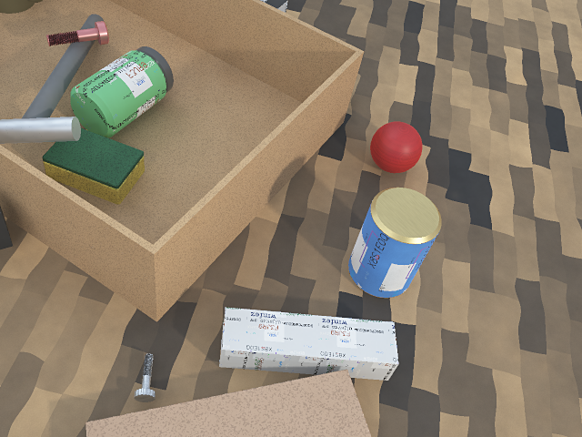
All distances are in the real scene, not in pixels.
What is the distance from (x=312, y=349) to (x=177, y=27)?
55.9cm

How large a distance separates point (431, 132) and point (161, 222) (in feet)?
1.356

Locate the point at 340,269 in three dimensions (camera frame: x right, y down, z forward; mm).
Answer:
(57, 59, 692)

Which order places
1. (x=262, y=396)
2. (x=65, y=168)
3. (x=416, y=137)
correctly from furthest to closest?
(x=416, y=137), (x=65, y=168), (x=262, y=396)

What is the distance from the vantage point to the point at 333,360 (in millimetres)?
581

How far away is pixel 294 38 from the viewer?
2.622ft

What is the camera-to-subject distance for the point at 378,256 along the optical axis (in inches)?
24.52

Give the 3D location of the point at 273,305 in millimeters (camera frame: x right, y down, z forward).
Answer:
(-19, 94, 649)

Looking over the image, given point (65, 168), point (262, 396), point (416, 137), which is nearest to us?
point (262, 396)

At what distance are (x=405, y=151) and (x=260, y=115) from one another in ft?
0.685

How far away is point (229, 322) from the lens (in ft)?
1.915

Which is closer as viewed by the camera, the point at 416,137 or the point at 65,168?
the point at 65,168

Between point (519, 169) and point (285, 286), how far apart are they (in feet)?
1.303

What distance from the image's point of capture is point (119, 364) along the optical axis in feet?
1.906

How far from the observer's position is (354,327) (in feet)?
1.974

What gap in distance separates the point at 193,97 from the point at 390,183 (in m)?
0.296

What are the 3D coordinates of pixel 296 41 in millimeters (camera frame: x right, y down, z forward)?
(8, -235, 800)

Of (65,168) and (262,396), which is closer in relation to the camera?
(262,396)

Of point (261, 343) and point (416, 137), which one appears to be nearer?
point (261, 343)

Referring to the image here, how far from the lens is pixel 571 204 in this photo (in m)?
0.818

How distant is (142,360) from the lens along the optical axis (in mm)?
587

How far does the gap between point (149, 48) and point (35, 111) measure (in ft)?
0.579

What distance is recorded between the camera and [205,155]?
769 mm
